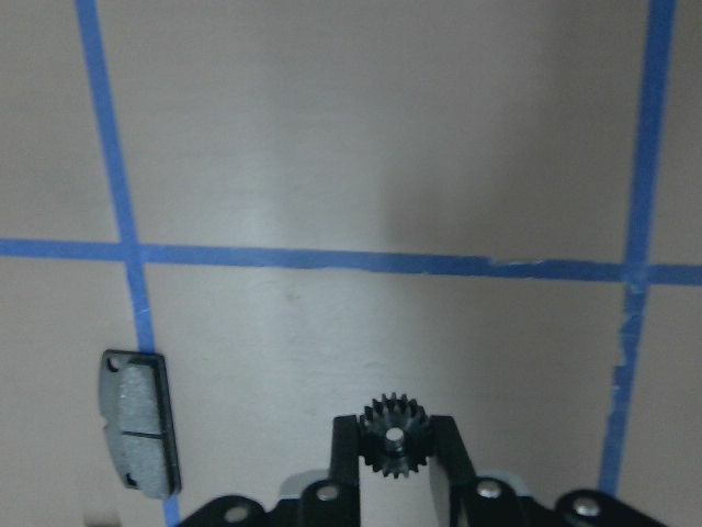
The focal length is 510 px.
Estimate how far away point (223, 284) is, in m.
0.256
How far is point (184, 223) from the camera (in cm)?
24.9
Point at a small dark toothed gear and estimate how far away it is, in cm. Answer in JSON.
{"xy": [396, 430], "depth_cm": 14.9}
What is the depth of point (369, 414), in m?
0.156
